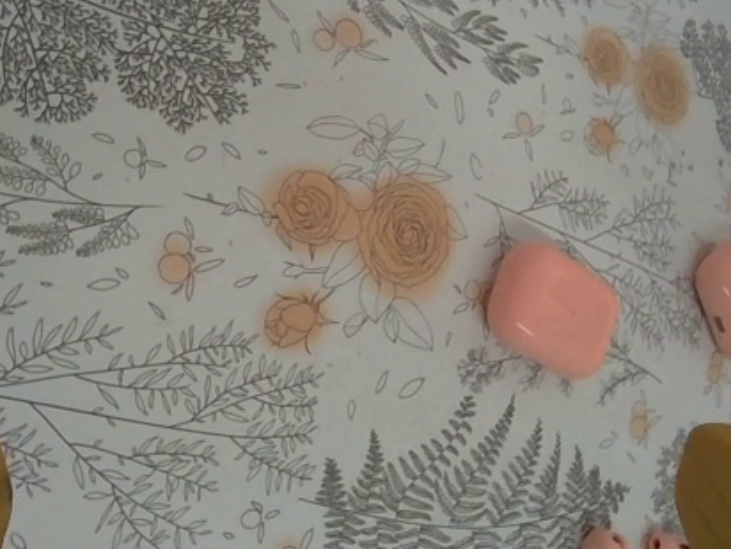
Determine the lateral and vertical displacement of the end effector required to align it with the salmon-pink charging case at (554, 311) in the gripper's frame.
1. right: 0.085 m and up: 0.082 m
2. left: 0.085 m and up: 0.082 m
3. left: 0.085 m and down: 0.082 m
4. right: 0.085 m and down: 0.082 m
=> 4
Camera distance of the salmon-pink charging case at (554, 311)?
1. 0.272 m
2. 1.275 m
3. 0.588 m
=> 1
